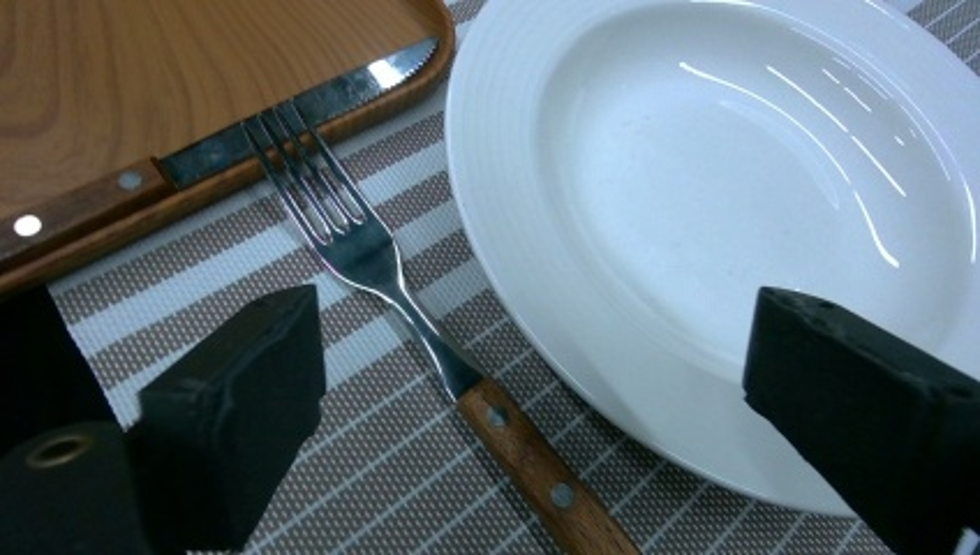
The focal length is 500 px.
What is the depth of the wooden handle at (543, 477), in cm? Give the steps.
True size ≈ 1.4 cm
Opposite edges: (523, 494), (563, 462)
Size in the image = √((563 - 523)² + (494 - 462)²) = 51 px
Depth = focal length · true size / size in the image = 500 · 1.4 / 51 = 13.7 cm
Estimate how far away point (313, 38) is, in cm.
19.0
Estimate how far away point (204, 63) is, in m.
0.178
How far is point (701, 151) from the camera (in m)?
0.193
